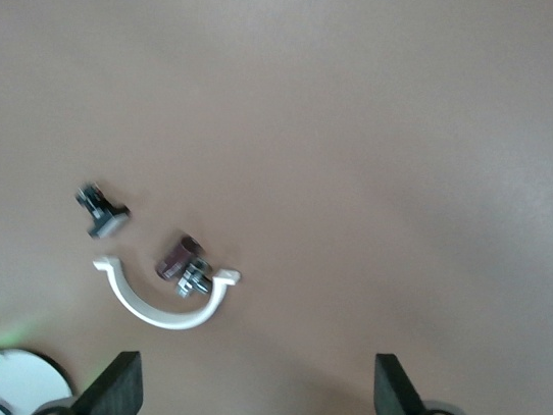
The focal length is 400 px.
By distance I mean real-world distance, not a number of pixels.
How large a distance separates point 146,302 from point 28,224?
19.8cm

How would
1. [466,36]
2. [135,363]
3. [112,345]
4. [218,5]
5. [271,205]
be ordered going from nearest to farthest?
[135,363]
[466,36]
[218,5]
[271,205]
[112,345]

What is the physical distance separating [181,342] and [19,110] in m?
0.376

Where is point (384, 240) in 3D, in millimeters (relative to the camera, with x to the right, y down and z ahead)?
(129, 39, 471)

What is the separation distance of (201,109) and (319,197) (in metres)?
0.170

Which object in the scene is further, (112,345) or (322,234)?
(112,345)

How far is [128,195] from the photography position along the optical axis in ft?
1.690

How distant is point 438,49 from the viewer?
0.398m

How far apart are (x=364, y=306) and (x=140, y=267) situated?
310mm

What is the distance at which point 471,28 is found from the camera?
386 mm

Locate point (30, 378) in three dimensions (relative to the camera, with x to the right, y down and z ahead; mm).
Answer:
(-389, 271, 613)

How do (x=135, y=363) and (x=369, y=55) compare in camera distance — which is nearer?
(x=135, y=363)

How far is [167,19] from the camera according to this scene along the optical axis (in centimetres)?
43.7

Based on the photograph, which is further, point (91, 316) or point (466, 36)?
point (91, 316)

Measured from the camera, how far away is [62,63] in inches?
18.70

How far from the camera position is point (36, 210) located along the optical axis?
0.549 metres

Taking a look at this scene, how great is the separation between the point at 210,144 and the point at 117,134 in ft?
0.390

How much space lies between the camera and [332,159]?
452 millimetres

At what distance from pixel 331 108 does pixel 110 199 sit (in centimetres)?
30.6

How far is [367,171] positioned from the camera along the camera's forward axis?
44.9cm

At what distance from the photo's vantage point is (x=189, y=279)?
1.695 ft

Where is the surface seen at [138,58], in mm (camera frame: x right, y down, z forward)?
(-157, -169, 457)

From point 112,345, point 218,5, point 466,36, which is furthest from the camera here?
point 112,345
